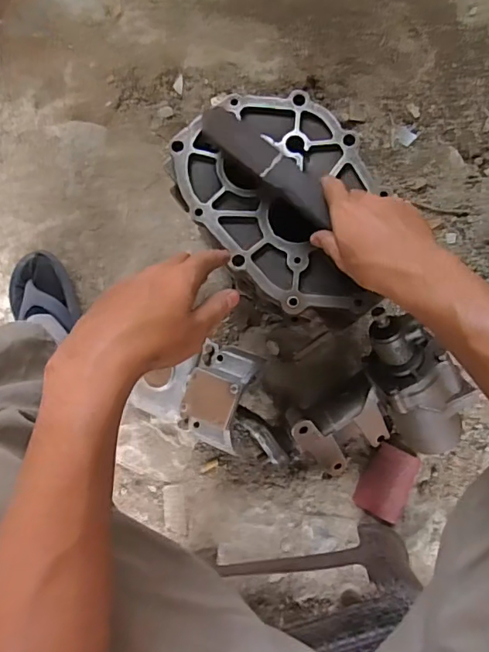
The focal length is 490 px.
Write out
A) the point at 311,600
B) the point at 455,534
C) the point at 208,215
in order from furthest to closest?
the point at 311,600
the point at 208,215
the point at 455,534

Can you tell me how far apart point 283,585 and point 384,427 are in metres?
0.269

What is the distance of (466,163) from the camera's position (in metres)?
0.747

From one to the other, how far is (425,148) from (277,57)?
0.270m

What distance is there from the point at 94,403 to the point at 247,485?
51.7 centimetres

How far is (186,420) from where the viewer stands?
0.691 m

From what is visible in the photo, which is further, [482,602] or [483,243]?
[483,243]

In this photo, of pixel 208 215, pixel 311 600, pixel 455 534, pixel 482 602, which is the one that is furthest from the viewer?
pixel 311 600

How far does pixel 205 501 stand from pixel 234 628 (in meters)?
0.359

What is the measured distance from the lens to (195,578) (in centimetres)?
40.4

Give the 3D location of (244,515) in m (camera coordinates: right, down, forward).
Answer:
(0.001, 0.275, 0.739)

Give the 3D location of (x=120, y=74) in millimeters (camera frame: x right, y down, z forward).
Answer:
(-196, -397, 763)

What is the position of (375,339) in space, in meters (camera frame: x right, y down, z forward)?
(0.160, 0.016, 0.600)

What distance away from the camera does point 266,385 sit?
0.752 meters

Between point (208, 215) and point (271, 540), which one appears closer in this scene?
point (208, 215)

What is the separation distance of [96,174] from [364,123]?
1.415 feet

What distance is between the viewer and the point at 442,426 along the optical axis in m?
0.651

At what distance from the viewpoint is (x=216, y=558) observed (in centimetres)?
73.9

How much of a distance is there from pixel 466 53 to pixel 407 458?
2.068 feet

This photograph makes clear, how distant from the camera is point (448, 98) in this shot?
753 millimetres

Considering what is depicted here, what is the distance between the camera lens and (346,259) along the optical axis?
406 millimetres

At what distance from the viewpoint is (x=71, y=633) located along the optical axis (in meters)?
0.259

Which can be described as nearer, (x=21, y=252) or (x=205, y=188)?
(x=205, y=188)
